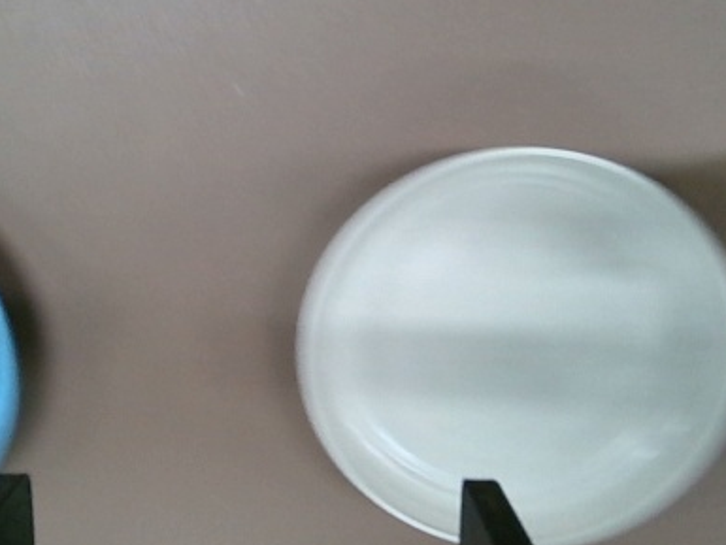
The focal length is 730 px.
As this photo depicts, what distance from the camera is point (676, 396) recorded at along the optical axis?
0.363m

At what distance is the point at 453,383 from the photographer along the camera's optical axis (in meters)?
0.367

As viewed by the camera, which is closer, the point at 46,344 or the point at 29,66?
the point at 29,66

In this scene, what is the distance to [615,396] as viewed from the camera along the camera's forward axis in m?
0.367

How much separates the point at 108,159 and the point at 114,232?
3.7 cm

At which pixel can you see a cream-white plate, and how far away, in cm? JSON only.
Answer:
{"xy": [527, 340], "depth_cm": 36.1}

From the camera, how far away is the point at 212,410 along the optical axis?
38.3 centimetres

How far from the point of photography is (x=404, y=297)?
1.155ft

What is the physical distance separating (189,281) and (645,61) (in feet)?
0.782

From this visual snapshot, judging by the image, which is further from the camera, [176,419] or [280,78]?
[176,419]

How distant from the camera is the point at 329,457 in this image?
389 millimetres

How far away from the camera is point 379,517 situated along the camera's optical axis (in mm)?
398

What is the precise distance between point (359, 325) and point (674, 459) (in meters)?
0.163

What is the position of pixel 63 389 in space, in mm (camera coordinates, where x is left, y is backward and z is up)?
(161, -383, -63)

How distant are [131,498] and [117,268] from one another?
5.17 inches

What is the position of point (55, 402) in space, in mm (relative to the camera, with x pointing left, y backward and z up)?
(166, -385, -70)

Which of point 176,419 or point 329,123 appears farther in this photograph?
point 176,419

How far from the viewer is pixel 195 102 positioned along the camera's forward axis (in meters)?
0.341
